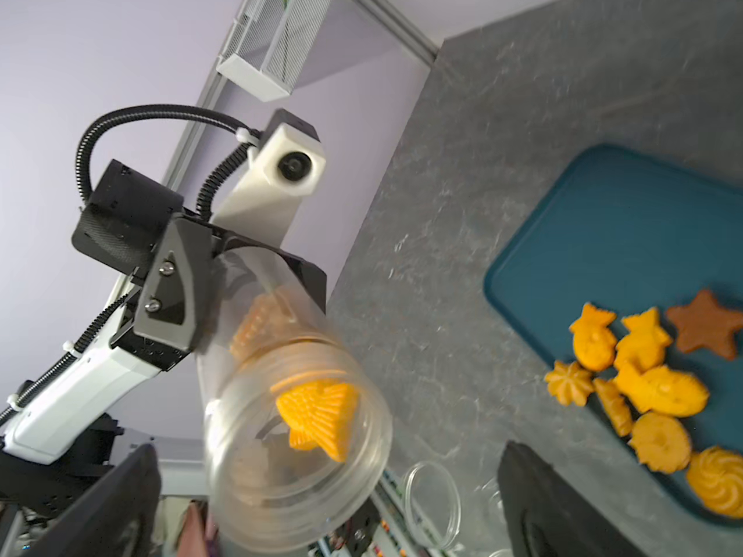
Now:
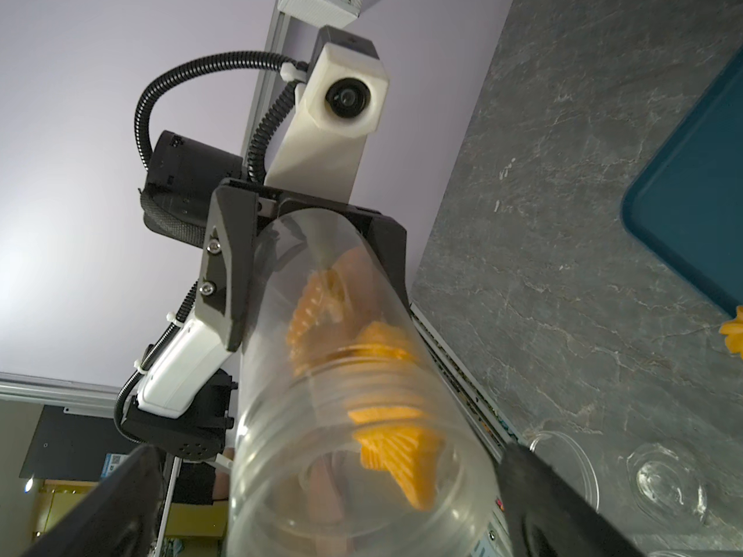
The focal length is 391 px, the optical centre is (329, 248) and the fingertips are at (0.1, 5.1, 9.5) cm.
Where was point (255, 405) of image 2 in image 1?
[224, 381]
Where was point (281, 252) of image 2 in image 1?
[232, 277]
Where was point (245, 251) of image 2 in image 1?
[203, 272]
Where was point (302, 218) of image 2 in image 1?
[246, 253]
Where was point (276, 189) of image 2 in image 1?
[221, 228]
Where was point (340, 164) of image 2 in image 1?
[279, 216]
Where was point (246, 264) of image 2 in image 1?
[205, 283]
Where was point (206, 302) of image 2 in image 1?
[152, 317]
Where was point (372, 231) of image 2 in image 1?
[301, 271]
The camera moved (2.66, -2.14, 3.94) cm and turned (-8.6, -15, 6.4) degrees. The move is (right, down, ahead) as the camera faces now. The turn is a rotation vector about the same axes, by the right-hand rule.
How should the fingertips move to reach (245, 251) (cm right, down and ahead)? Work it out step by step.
Match in image 1: (203, 272)
Lens distortion: small
Without the rotation = (203, 272) rotated by (8.6, 15, -6.4) degrees = (309, 221)
Parallax in x = 309 - 245 = 64 px
Pixels from centre = 309 - 329 = -20 px
Depth = (focal length * move right - pixels from centre * move ahead) / parallax = (391 * 2.66 - (-20) * 3.94) / 64 = (1040.06 - (-78.8)) / 64 = 1118.86 / 64 = 17.5 cm
Right of the camera = (x - centre x) * depth / focal length = (245 - 329) * 17.5 / 391 = -3.8 cm
Down from the camera = (y - centre y) * depth / focal length = (251 - 248) * 17.5 / 391 = 0.1 cm
Offset = (right, down, depth) - fingertips = (-3.8, 0.1, 17.5) - (0.1, 5.1, 9.5) = (-3.9, -5.0, 8.0) cm
Between the fingers? no
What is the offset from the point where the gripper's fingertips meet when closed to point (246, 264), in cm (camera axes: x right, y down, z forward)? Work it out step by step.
Match in image 1: (205, 283)
Lens distortion: small
Without the rotation = (205, 283) rotated by (8.6, 15, -6.4) degrees = (313, 231)
Parallax in x = 313 - 246 = 67 px
Pixels from centre = 313 - 329 = -16 px
Depth = (focal length * move right - pixels from centre * move ahead) / parallax = (391 * 2.66 - (-16) * 3.94) / 67 = (1040.06 - (-63.04)) / 67 = 1103.1 / 67 = 16.5 cm
Right of the camera = (x - centre x) * depth / focal length = (246 - 329) * 16.5 / 391 = -3.5 cm
Down from the camera = (y - centre y) * depth / focal length = (264 - 248) * 16.5 / 391 = 0.7 cm
Offset = (right, down, depth) - fingertips = (-3.5, 0.7, 16.5) - (0.1, 5.1, 9.5) = (-3.6, -4.4, 7.0) cm
Between the fingers? no
